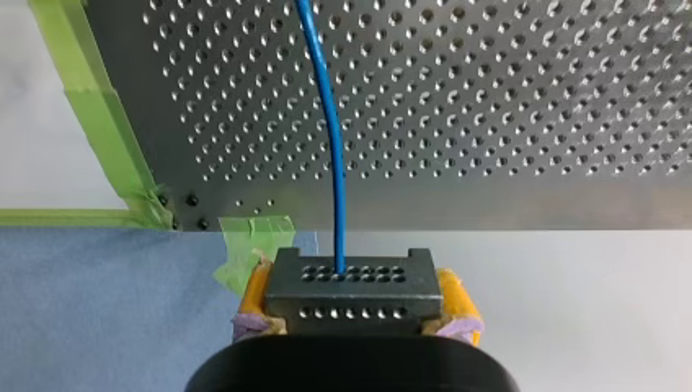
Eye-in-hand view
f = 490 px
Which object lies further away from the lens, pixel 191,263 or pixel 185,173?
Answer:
pixel 191,263
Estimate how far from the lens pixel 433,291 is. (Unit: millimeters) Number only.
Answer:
116
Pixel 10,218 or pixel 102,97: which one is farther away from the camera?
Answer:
pixel 10,218
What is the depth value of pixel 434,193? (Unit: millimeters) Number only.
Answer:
421
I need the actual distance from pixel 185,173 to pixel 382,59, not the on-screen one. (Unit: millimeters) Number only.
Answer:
203
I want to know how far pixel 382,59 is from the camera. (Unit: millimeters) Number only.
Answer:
348
